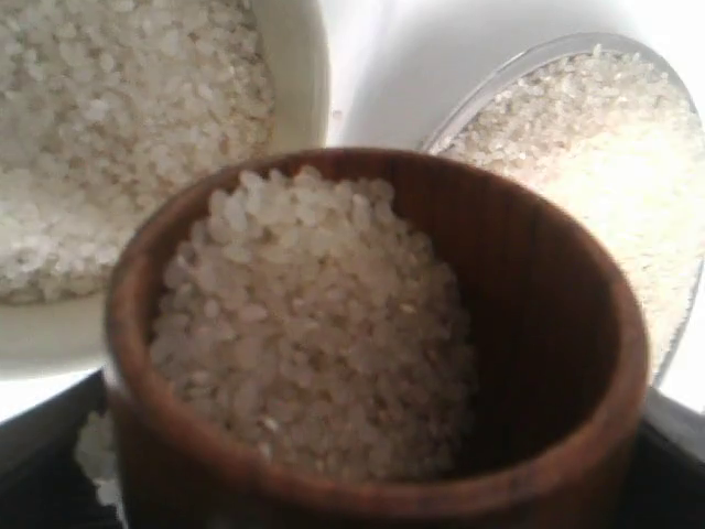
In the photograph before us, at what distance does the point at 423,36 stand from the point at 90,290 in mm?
151

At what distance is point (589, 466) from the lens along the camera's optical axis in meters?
0.062

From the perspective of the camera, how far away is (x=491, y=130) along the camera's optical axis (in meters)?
0.189

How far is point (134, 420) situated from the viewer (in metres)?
0.064

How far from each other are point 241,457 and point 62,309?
90 mm

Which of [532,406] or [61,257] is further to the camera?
[61,257]

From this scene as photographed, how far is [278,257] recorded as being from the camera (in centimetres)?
9.3

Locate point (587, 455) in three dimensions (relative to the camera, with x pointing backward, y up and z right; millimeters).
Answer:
(-63, -24, 27)

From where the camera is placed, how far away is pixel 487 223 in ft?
0.341

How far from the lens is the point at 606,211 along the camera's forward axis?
227 millimetres

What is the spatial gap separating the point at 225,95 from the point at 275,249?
5.9 centimetres

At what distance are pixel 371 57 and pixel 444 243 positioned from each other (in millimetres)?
114

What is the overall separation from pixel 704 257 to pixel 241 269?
11.59 inches

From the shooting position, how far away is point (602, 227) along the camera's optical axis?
23.1cm

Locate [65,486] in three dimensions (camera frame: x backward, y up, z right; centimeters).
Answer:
(-7.7, -3.4, -4.0)

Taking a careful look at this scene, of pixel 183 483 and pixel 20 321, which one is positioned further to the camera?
pixel 20 321

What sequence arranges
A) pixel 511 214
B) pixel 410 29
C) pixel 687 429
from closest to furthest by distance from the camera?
pixel 687 429 → pixel 511 214 → pixel 410 29

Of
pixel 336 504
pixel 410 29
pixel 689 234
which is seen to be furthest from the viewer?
pixel 689 234

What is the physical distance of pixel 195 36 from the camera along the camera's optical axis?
131mm

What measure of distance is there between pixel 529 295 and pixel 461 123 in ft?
0.323

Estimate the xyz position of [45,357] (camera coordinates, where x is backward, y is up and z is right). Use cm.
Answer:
(-12.1, -2.5, -6.7)

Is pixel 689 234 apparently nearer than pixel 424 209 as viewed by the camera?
No

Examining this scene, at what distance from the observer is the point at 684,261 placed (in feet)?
0.937
